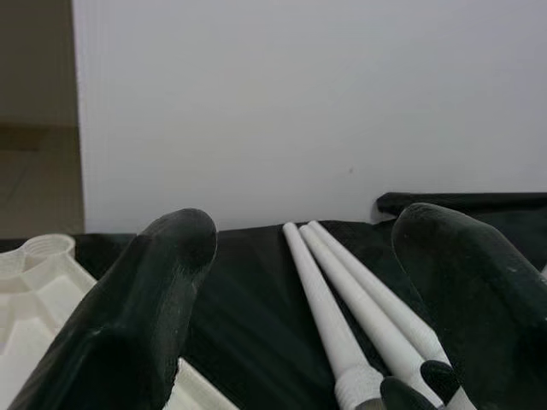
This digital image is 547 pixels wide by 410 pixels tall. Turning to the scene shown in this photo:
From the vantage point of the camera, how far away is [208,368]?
0.368 metres

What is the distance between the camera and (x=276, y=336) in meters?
0.432

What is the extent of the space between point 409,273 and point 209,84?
0.542 metres

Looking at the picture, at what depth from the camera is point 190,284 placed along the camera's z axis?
0.080 metres

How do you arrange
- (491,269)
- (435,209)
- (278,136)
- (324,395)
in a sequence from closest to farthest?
1. (491,269)
2. (435,209)
3. (324,395)
4. (278,136)

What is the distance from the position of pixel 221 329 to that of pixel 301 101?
0.432 meters

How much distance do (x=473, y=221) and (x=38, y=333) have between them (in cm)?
41.1

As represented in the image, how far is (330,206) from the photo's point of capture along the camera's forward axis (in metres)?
0.798

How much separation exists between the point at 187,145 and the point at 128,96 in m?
0.117

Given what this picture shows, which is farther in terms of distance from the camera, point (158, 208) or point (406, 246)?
point (158, 208)

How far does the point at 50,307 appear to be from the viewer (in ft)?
1.230

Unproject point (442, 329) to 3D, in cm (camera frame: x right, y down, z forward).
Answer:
(3.7, 2.8, 7.8)

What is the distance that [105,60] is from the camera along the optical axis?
48.7 cm

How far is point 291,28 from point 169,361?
24.35 inches

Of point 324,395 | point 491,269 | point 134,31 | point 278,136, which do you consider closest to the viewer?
point 491,269

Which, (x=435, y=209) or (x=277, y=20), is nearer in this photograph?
(x=435, y=209)

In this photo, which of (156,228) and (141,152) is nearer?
(156,228)

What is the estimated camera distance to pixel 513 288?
61 mm

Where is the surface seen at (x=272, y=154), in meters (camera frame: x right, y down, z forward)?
(-0.011, -0.097, 0.677)

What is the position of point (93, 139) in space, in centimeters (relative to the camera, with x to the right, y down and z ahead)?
(-27.6, -9.6, 51.8)

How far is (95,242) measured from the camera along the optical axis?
1.851ft

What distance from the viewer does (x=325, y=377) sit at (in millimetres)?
386

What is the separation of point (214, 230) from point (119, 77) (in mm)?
499
